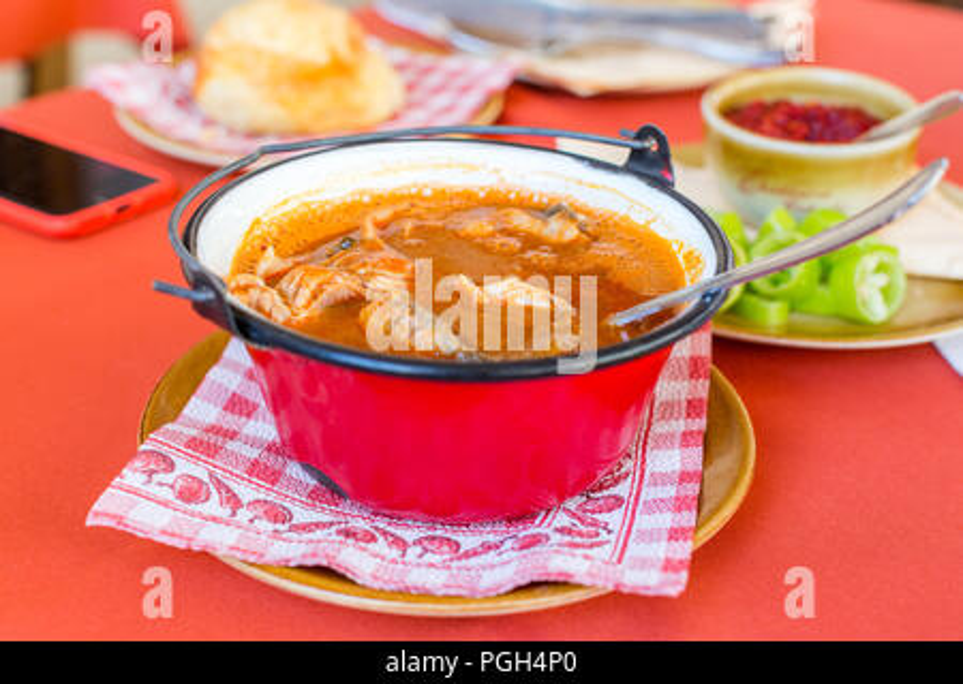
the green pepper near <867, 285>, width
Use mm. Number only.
30
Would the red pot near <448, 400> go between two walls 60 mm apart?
no
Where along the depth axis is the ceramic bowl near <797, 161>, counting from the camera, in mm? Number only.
657
